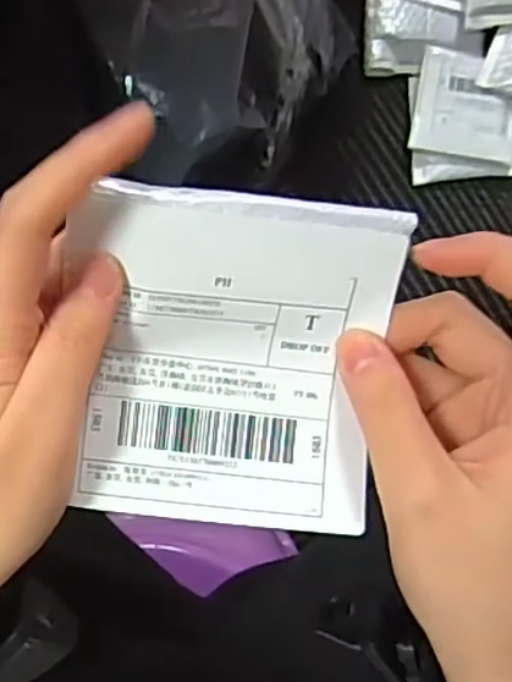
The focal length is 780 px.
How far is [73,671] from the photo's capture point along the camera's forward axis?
0.351 meters

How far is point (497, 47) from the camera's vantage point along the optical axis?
35.29 inches

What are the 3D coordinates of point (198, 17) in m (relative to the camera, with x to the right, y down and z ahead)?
(-0.046, -0.222, 0.582)

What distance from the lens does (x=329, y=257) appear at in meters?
0.253

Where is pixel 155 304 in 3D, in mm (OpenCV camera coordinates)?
(-32, -10, 244)

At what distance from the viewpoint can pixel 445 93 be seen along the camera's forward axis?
0.881 meters

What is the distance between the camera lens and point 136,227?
235 mm

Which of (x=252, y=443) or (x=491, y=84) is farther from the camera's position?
(x=491, y=84)

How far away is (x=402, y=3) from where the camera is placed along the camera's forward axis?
2.891 feet

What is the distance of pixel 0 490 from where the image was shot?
0.696ft

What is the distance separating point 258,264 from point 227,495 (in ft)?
0.242

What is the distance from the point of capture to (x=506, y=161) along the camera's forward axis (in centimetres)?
87.2

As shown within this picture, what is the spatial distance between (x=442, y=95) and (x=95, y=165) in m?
0.733

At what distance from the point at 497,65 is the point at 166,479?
30.28 inches

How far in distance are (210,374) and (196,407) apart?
1.2 cm

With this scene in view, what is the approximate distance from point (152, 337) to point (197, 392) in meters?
0.023

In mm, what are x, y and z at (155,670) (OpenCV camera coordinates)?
(-50, 162, 363)

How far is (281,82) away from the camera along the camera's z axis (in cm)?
68.7

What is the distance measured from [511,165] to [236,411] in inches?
27.91
